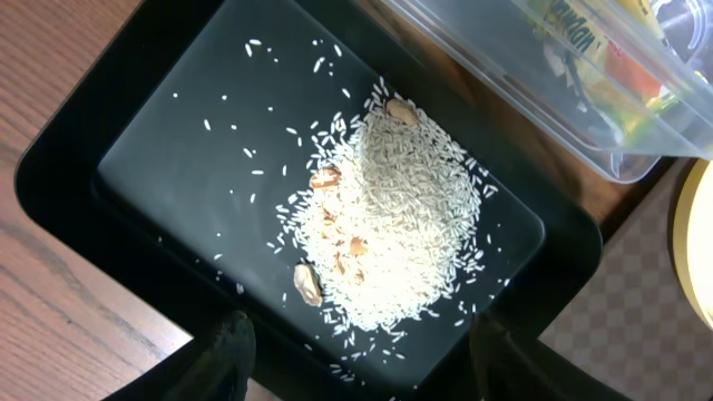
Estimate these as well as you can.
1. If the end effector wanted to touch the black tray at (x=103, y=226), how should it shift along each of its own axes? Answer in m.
It's 0.148 metres left, 0.033 metres down and 0.109 metres forward.
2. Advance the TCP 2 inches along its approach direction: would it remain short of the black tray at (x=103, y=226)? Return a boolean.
true
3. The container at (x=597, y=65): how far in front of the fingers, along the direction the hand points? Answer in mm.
110 millimetres.
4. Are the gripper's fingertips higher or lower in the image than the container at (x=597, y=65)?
The gripper's fingertips are lower in the image.
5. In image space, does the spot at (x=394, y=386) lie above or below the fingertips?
The spot at (x=394, y=386) appears below the fingertips in the camera image.
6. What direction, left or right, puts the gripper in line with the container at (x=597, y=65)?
Should be right.
